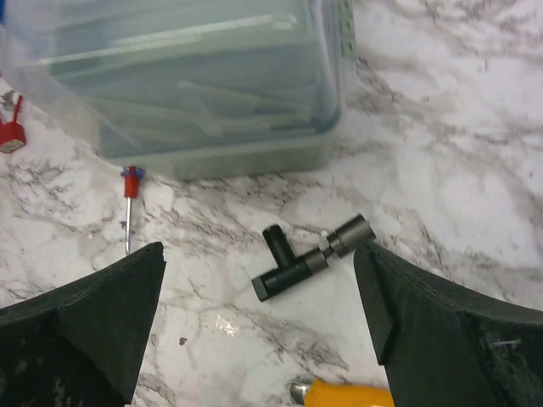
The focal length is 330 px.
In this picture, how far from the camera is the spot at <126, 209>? 39.6 cm.
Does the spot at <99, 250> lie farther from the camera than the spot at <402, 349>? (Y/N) Y.
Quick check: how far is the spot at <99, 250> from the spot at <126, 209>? 5.9 cm.
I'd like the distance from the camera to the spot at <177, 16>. 16.8 cm.
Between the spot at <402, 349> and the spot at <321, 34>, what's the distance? 15.4 cm.
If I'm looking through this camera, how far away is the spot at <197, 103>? 21.4 cm.
